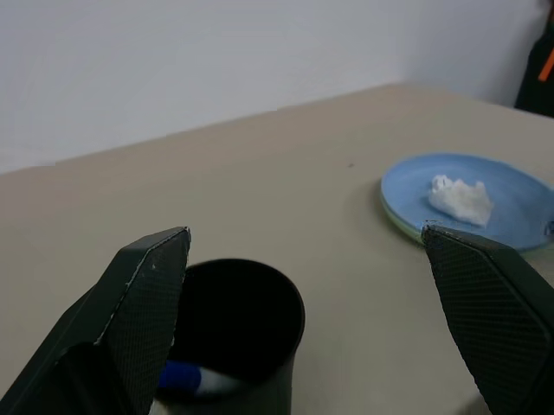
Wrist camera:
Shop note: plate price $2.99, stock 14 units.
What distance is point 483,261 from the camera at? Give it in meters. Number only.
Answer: 0.073
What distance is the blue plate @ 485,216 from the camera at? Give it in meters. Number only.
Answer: 0.370
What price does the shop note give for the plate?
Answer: The shop note gives a price of $2.99 for the plate.
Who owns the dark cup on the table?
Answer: Can't tell from the photo.
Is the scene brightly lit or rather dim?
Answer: The scene is rather dim, with soft, muted light.
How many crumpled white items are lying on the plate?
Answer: There is one crumpled white item on the plate.
